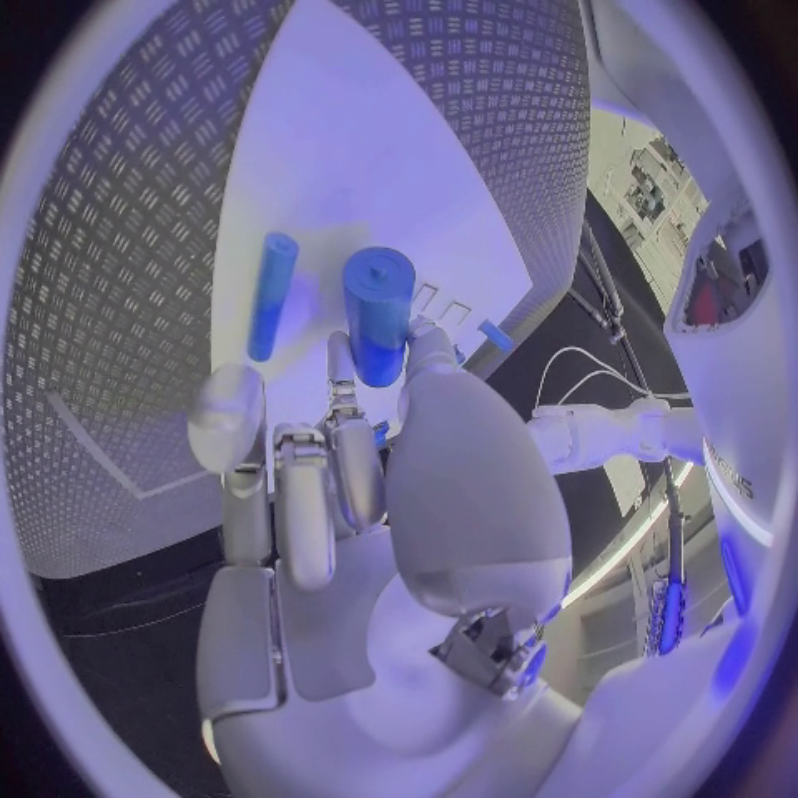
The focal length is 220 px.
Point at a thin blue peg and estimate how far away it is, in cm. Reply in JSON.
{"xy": [273, 295], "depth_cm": 7.8}
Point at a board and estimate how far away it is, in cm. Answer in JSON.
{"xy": [358, 150], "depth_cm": 6.6}
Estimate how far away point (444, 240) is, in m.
0.131
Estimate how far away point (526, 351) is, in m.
0.696
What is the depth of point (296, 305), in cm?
10.6
